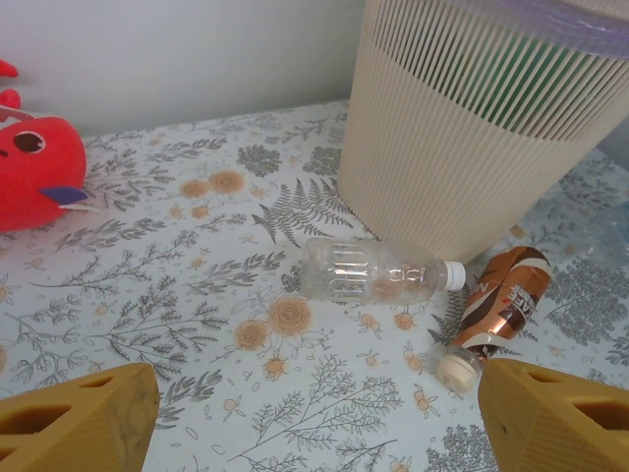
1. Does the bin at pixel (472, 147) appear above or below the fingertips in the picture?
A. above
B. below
A
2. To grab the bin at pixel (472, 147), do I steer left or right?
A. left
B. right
B
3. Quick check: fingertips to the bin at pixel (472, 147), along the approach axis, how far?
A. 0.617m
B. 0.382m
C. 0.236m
C
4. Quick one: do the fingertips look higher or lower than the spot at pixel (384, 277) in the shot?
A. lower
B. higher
A
